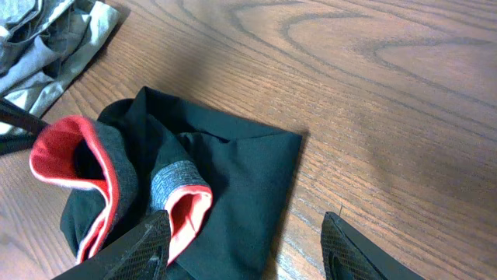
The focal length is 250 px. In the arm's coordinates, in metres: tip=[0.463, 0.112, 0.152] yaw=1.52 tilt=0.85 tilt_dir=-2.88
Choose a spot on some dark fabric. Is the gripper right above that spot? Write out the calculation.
Dark fabric: pixel (242, 152)
Where the gripper would land: (302, 234)
Offset right in the image ≈ -0.052 m
Offset up in the image ≈ 0.079 m
Image right, in the arm's axes = (cos(yaw), sin(yaw)) = (cos(1.52), sin(1.52)) = (0.051, 0.999)
Image up, in the arm's axes = (-sin(yaw), cos(yaw)) = (-0.999, 0.051)
Move = offset right · image right + offset up · image up = -0.052 · (0.051, 0.999) + 0.079 · (-0.999, 0.051) = (-0.082, -0.048) m
Target = tip + move = (0.463, 0.112) + (-0.082, -0.048) = (0.381, 0.064) m
Length of the move = √((-0.082)² + (-0.048)²) = 0.095 m
Lined up (within 0.02 m)? 0.095 ≥ 0.02, so no
